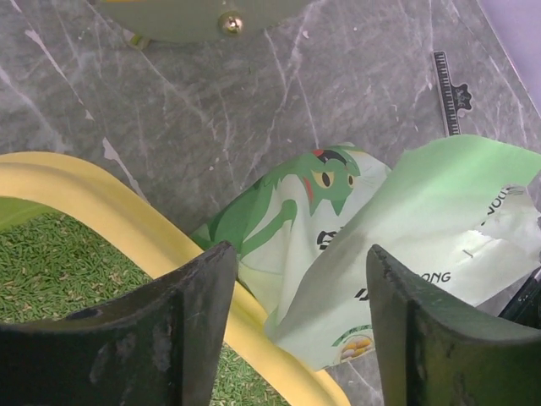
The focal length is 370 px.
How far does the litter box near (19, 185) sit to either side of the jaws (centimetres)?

13.5 cm to the left

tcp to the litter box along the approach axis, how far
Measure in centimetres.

3.4 cm

